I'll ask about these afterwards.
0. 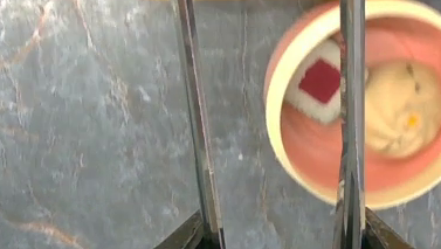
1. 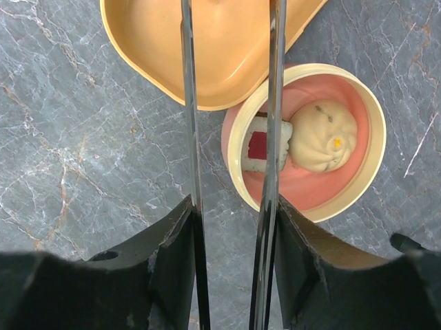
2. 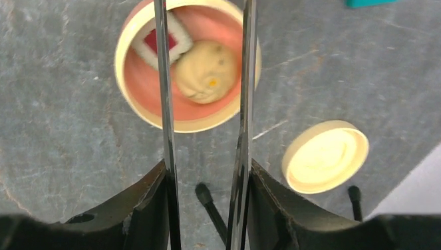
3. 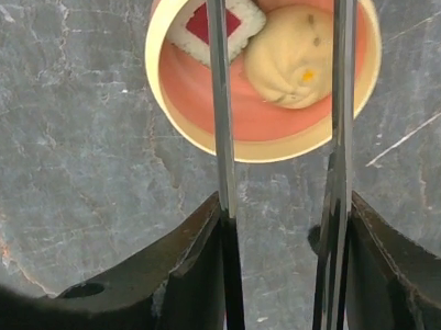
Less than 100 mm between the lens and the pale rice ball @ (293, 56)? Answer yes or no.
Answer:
no
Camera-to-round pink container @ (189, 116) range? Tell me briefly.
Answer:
It's 258 mm away.
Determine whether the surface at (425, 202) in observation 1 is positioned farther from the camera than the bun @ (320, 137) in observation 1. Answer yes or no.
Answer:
yes
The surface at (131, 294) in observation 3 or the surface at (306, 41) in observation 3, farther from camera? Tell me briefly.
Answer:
I think the surface at (306, 41) in observation 3.
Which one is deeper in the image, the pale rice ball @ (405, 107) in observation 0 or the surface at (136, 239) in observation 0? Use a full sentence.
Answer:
The surface at (136, 239) in observation 0 is the more distant one.
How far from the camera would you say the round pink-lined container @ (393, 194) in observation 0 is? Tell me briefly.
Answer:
Roughly 282 mm from the viewpoint.
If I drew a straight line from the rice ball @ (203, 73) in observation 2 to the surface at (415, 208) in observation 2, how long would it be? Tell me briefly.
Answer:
I get 469 mm.
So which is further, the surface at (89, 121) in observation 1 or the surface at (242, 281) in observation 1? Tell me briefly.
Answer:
The surface at (242, 281) in observation 1 is further away.
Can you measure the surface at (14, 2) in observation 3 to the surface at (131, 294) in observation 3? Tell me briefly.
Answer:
About 222 mm apart.
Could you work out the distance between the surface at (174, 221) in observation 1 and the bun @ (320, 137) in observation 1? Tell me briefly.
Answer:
Best guess: 148 mm.
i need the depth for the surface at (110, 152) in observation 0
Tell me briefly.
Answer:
Its depth is about 322 mm.
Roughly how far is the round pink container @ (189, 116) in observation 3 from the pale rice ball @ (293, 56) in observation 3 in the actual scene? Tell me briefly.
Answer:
Best guess: 64 mm.
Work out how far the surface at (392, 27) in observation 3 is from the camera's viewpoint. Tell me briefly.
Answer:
It's about 275 mm away.
